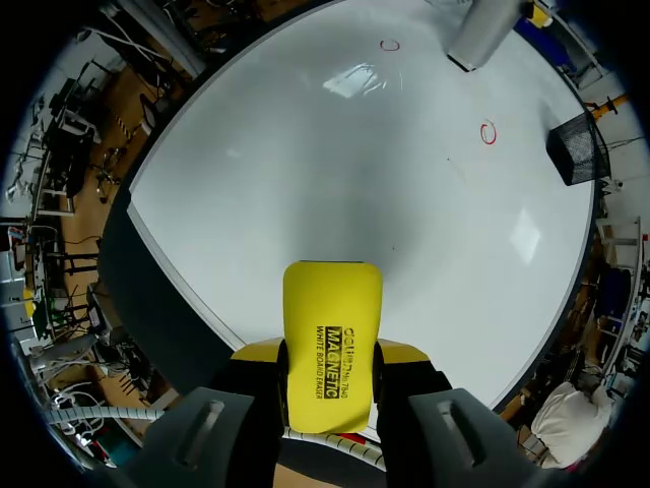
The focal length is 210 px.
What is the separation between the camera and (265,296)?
183 mm

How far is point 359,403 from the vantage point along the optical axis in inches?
3.45

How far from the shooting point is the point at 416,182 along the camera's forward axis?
0.173 meters

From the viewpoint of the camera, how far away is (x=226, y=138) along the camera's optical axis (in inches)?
7.21

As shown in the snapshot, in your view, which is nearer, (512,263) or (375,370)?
(375,370)

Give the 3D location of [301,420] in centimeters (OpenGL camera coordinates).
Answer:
(-1.5, -9.0, -8.5)

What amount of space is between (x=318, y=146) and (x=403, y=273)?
0.135 metres

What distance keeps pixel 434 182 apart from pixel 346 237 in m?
0.096

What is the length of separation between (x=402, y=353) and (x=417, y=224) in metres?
0.121

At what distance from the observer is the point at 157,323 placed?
0.633ft

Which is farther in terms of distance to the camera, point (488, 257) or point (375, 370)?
point (488, 257)

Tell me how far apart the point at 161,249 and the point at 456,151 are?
0.333 metres

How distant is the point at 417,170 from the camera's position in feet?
0.568

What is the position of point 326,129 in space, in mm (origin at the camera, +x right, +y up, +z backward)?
(-4, 111, -177)

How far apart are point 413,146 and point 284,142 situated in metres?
0.120

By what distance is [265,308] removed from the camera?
0.183m

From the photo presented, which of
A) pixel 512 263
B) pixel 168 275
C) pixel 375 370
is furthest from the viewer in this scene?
pixel 168 275

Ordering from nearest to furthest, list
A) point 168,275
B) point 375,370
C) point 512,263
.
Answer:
point 375,370 < point 512,263 < point 168,275

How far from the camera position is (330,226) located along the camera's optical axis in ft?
0.586

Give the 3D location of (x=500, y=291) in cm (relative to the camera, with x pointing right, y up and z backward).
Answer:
(17.8, -4.4, -17.0)

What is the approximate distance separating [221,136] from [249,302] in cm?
17.3

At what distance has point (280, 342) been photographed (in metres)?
0.093

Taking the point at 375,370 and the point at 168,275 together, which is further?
the point at 168,275
